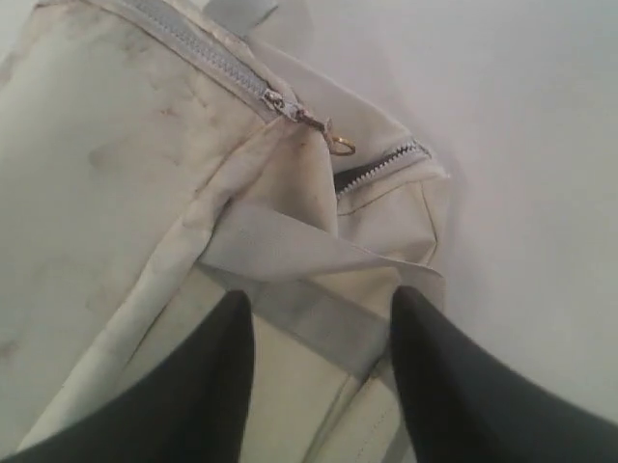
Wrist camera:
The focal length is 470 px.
Which would the camera see as farther away: the spot at pixel column 581, row 56 or the spot at pixel column 314, row 167?
The spot at pixel column 581, row 56
quick q: the spot at pixel column 575, row 324 farther from cam than the spot at pixel column 228, row 359? Write 1 for yes and 0 for no.
1
How far are the spot at pixel column 170, row 386 and the spot at pixel column 575, row 324 from each other? In mm, please.
Roughly 266 millimetres
Quick one: the spot at pixel column 170, row 386 or the spot at pixel column 295, row 394, which is farther out from the camera?
The spot at pixel column 295, row 394
